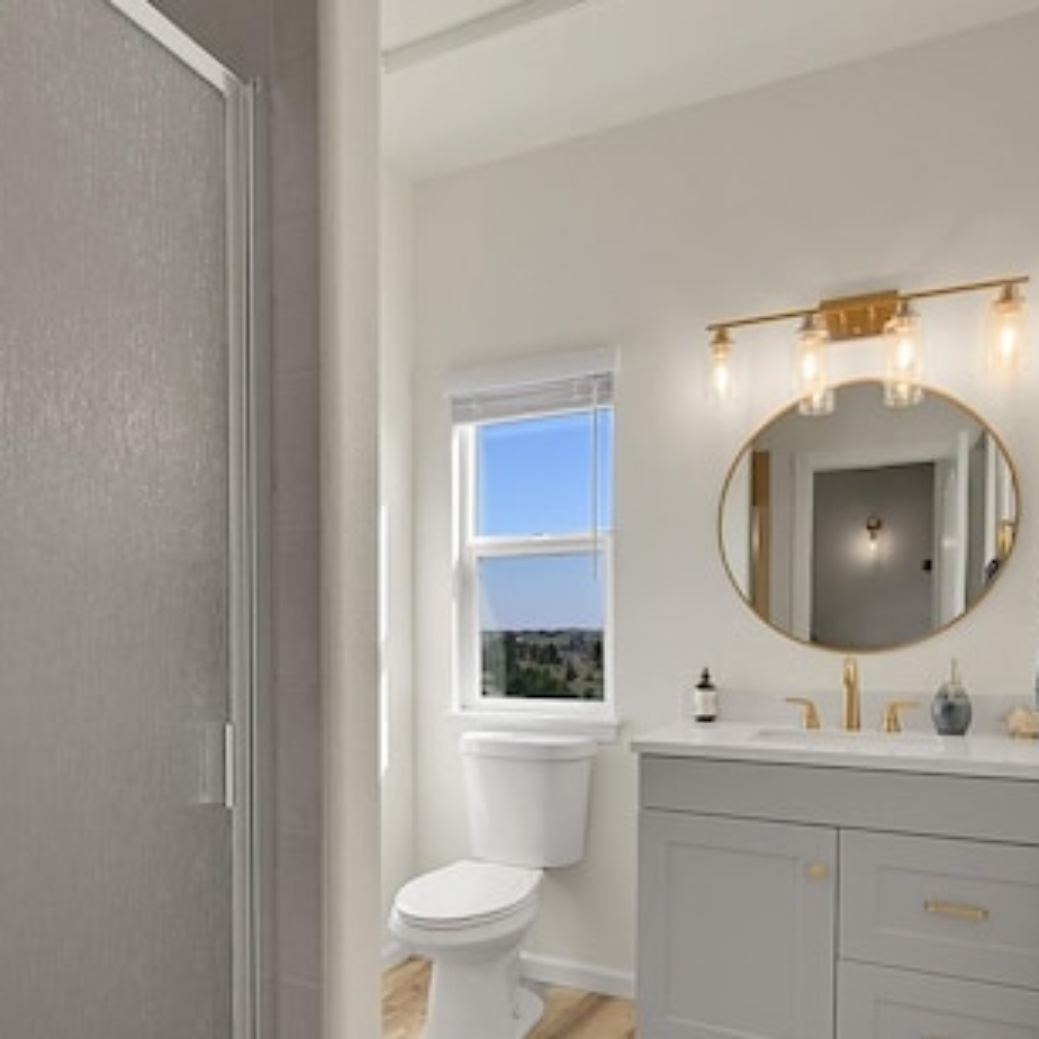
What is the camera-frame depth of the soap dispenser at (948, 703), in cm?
225.6
